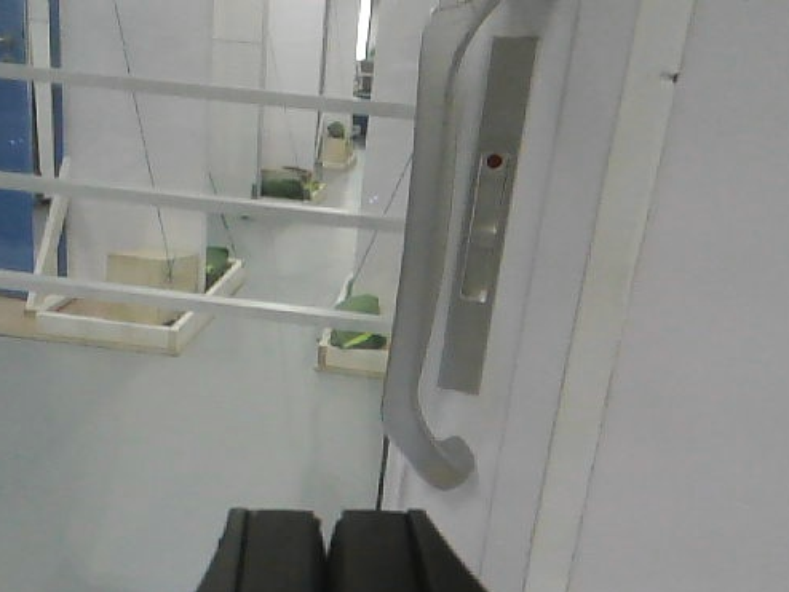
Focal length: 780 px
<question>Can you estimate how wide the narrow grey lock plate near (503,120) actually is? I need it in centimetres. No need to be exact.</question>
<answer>3 centimetres</answer>
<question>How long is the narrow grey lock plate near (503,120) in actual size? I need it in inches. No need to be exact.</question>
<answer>9 inches</answer>
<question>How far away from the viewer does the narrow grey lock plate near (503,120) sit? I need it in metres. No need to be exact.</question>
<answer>0.46 metres</answer>
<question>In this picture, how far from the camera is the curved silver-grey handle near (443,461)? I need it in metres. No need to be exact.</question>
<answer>0.51 metres</answer>
